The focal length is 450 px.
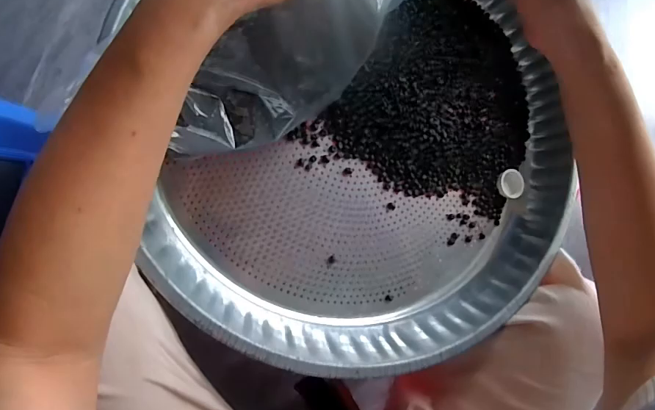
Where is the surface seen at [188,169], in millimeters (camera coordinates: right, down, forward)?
(-128, -34, 408)

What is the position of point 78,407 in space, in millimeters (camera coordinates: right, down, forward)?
(-120, 95, 177)

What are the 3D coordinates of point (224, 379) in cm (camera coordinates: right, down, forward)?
(-18.1, 30.4, 73.9)

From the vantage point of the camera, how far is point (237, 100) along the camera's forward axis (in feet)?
1.110

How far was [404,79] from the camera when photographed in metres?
0.455

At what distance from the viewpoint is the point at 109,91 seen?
0.580 ft

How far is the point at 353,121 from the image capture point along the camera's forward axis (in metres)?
0.444

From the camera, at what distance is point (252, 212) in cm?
42.6

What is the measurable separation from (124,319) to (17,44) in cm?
64.7

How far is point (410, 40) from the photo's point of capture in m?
0.464

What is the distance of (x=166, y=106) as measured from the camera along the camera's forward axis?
7.54 inches

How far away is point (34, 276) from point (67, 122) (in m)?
0.072

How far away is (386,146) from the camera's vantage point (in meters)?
0.450

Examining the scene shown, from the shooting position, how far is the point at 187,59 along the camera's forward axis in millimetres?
185
